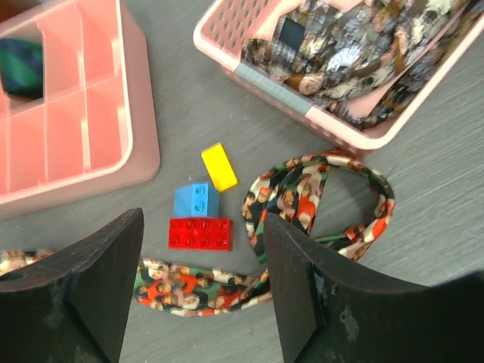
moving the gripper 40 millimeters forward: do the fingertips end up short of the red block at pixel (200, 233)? yes
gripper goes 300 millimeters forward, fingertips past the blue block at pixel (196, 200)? yes
